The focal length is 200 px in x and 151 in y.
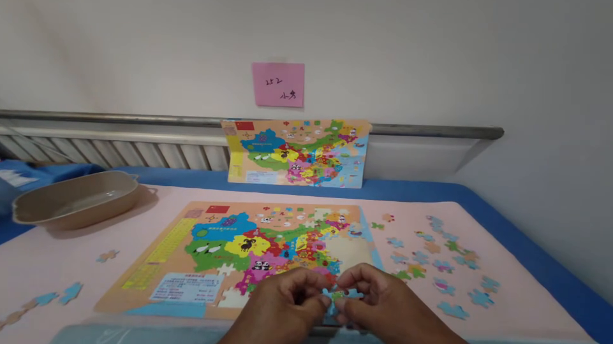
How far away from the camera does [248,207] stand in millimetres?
518

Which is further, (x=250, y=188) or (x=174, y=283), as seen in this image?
(x=250, y=188)

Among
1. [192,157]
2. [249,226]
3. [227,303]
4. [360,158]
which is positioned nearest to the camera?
[227,303]

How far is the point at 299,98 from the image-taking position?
1.935ft

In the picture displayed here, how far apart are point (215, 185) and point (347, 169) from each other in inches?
16.91

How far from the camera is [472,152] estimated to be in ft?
2.138

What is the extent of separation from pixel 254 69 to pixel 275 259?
24.26 inches

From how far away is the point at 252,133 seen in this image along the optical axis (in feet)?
1.945

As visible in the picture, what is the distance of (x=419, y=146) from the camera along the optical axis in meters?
0.661

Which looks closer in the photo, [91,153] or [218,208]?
[218,208]

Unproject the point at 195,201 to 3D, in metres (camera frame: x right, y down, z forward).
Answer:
(-0.310, 0.109, 0.549)

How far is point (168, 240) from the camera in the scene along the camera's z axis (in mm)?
414

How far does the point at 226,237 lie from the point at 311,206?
0.723ft

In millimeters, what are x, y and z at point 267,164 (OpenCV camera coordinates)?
(-129, -33, 650)

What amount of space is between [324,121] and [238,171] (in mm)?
344

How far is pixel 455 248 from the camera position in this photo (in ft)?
1.341

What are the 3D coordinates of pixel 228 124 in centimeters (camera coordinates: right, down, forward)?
(-23.0, -18.4, 58.3)

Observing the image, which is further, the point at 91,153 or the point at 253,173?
the point at 91,153

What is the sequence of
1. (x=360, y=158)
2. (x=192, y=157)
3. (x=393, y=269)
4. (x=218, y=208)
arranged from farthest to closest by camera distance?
(x=192, y=157)
(x=360, y=158)
(x=218, y=208)
(x=393, y=269)

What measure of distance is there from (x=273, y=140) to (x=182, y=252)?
43.0 centimetres

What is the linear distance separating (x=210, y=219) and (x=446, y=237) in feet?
1.726

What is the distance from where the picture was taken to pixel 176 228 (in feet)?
1.460

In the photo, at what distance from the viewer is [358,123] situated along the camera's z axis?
1.825 feet
